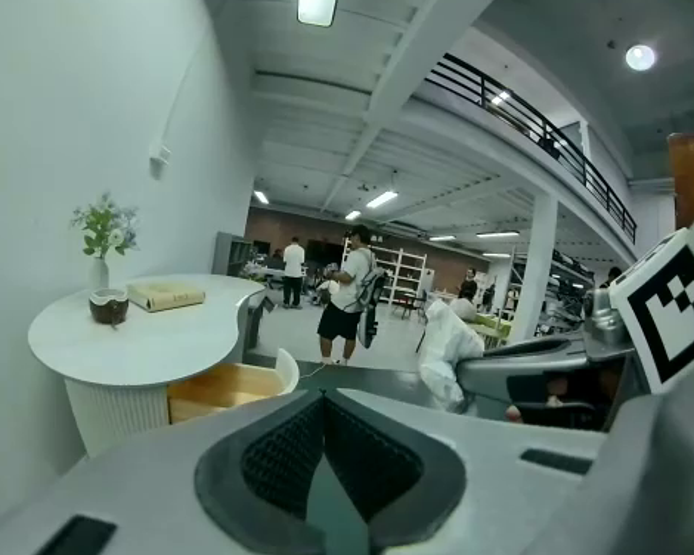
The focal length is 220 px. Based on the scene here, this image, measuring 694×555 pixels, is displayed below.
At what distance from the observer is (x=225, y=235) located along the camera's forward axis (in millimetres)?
1696

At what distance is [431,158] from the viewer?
9.363 ft

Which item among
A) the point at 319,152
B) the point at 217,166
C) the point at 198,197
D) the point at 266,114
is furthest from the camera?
the point at 319,152

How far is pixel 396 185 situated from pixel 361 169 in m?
0.81

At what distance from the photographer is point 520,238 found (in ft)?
14.20

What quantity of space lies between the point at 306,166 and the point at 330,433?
423.1 cm

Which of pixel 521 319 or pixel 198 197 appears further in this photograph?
pixel 521 319

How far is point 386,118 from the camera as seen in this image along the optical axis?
181.5 cm

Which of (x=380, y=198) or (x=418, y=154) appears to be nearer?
(x=418, y=154)

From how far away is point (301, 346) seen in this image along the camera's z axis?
9.096ft

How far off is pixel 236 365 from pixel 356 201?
4.80 meters

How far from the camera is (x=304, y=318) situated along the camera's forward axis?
398.4 centimetres

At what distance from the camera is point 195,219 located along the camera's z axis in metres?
1.24

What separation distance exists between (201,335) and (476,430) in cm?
57.2

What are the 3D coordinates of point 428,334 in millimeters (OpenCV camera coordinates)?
(65, 44, 170)

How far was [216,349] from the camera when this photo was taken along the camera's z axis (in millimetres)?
426

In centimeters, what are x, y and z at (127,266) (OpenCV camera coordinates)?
(-90.8, -5.2, 67.2)

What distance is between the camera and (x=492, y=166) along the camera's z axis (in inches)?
86.01

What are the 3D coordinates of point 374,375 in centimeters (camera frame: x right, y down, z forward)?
(27.5, 93.4, 202.9)

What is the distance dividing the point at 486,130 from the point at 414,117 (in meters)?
0.89

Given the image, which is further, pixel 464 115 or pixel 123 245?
pixel 464 115

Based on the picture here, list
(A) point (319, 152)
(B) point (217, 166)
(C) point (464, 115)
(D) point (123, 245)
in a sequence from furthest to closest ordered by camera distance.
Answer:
(A) point (319, 152) > (C) point (464, 115) > (B) point (217, 166) > (D) point (123, 245)

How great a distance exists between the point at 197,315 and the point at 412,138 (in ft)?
9.55
